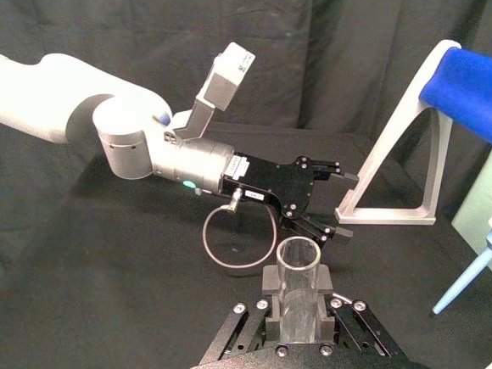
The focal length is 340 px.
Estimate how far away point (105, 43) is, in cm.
72.8
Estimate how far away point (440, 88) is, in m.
0.40
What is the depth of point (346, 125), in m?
0.86
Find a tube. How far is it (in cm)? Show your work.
Location: (299, 254)
Edge pixels: (279, 290), (316, 290)
Apparent size = 316 - 279 = 37 px
Physical size: about 1.8 cm
Depth = focal length * physical size / apparent size = 340 * 1.8 / 37 = 16.5 cm
